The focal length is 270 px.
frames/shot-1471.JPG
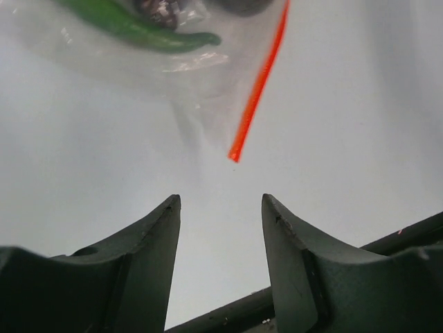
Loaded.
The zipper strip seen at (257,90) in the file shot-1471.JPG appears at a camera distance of 0.272 m.
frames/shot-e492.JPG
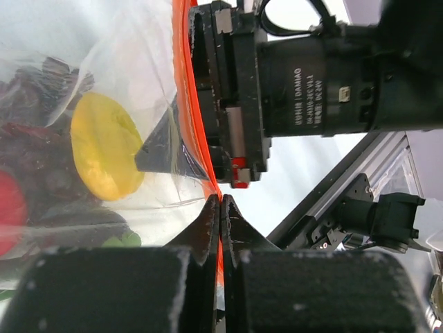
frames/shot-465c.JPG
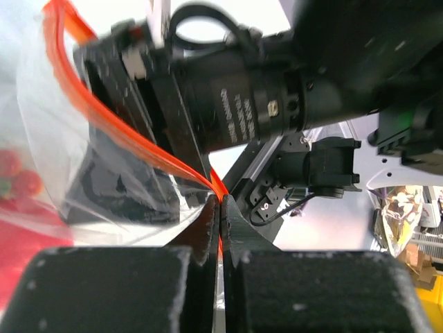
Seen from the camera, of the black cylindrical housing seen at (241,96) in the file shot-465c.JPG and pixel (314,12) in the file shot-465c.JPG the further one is the black cylindrical housing seen at (241,96) in the file shot-465c.JPG.
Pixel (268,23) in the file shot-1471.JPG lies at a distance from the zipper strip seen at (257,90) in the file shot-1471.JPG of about 0.066 m.
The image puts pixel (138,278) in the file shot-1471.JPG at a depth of 0.075 m.
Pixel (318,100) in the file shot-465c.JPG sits 0.140 m from the camera.
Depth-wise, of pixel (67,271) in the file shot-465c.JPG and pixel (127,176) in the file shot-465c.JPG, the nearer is pixel (67,271) in the file shot-465c.JPG.
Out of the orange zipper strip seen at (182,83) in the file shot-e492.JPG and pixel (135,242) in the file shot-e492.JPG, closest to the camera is the orange zipper strip seen at (182,83) in the file shot-e492.JPG.
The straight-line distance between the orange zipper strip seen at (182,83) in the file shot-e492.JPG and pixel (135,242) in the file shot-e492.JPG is 0.207 m.
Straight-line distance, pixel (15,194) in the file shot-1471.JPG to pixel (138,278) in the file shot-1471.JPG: 0.213 m.
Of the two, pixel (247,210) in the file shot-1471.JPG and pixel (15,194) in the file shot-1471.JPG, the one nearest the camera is pixel (15,194) in the file shot-1471.JPG.
